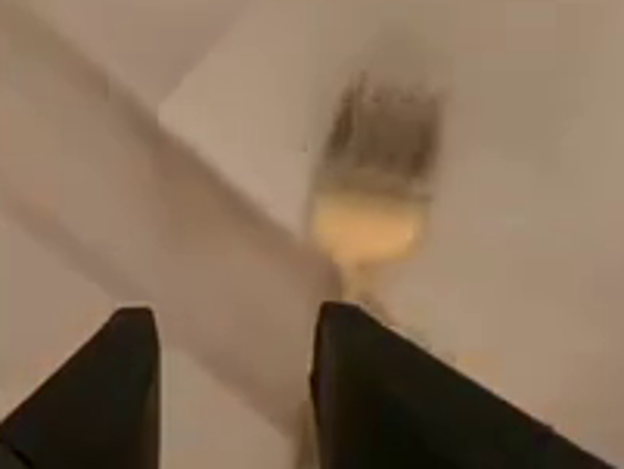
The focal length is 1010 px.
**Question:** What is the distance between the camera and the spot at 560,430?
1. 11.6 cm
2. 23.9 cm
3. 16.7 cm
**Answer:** 2

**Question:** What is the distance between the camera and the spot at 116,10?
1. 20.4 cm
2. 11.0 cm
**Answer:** 1

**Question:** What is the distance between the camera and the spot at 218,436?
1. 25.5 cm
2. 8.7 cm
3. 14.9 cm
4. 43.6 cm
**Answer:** 1

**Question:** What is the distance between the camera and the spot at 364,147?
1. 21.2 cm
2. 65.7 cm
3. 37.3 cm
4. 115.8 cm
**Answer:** 1

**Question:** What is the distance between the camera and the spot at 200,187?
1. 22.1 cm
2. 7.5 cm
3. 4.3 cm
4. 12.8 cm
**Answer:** 1

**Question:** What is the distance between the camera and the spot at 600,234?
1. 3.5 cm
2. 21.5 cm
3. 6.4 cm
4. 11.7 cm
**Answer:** 2

